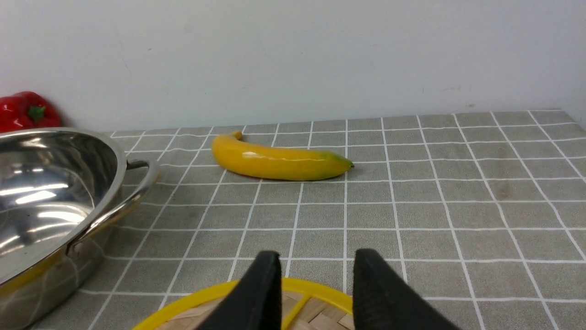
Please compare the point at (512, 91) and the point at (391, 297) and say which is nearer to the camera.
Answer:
the point at (391, 297)
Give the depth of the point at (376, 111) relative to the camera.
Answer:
56.2 cm
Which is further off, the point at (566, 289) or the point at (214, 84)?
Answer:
the point at (214, 84)
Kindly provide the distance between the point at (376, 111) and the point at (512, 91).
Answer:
17.0 cm
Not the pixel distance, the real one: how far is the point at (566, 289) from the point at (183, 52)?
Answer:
48.1 cm
